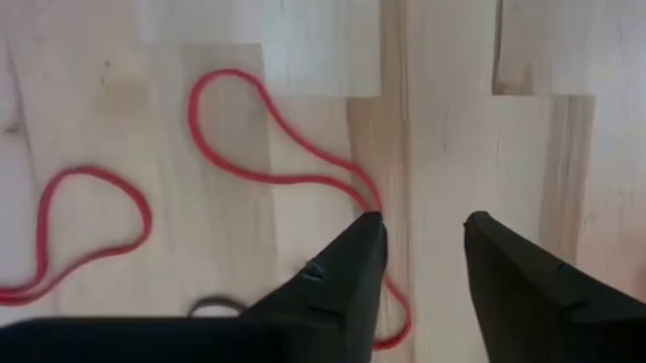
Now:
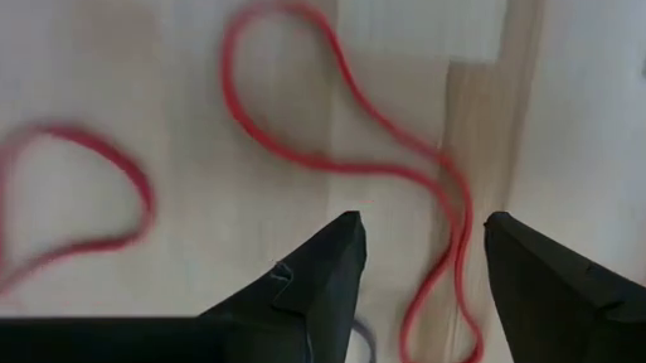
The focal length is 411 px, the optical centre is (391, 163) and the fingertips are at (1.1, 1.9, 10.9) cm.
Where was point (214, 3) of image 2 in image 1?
[180, 73]
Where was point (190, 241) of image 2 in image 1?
[177, 243]
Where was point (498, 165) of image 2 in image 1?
[395, 168]
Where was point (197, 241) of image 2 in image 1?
[182, 242]
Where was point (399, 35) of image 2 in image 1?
[309, 84]
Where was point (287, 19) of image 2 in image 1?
[231, 80]
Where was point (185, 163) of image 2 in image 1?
[170, 186]
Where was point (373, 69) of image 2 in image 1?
[294, 109]
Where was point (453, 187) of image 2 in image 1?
[366, 187]
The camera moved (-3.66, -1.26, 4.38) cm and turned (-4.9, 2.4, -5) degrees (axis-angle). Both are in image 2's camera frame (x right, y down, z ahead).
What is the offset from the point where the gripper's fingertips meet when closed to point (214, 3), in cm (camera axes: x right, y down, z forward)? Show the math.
In image 1: (180, 73)
Lens distortion: small
Without the rotation = (180, 73) rotated by (4.9, -2.4, 5) degrees = (163, 13)
Parallax in x = 163 − 214 = -51 px
Pixels from centre = 163 − 391 = -228 px
Depth = (focal length × move right − pixels from centre × move ahead) ÷ parallax = (411 × (-3.66) − (-228) × 4.38) ÷ (-51) = (-1504.26 − (-998.64)) ÷ (-51) = -505.62 ÷ (-51) = 9.9 cm
Right of the camera = (x − centre x) × depth ÷ focal length = (214 − 391) × 9.9 ÷ 411 = -4.3 cm
Down from the camera = (y − centre y) × depth ÷ focal length = (3 − 163) × 9.9 ÷ 411 = -3.9 cm
Offset = (right, down, depth) − fingertips = (-4.3, -3.9, 9.9) − (1.1, 1.9, 10.9) = (-5.4, -5.8, -1.0) cm
Between the fingers? no
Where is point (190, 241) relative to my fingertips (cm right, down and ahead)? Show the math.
In image 1: (177, 243)
Lens distortion: small
Without the rotation = (177, 243) rotated by (4.9, -2.4, 5) degrees = (152, 189)
Parallax in y = 189 − 241 = -52 px
Pixels from centre = 189 − 163 = 26 px
Depth = (focal length × move down − pixels from centre × move ahead) ÷ parallax = (411 × (-1.26) − 26 × 4.38) ÷ (-52) = (-517.86 − 113.88) ÷ (-52) = -631.74 ÷ (-52) = 12.1 cm
Right of the camera = (x − centre x) × depth ÷ focal length = (190 − 391) × 12.1 ÷ 411 = -5.9 cm
Down from the camera = (y − centre y) × depth ÷ focal length = (241 − 163) × 12.1 ÷ 411 = 2.3 cm
Offset = (right, down, depth) − fingertips = (-5.9, 2.3, 12.1) − (1.1, 1.9, 10.9) = (-7.0, 0.4, 1.2) cm
Between the fingers? no
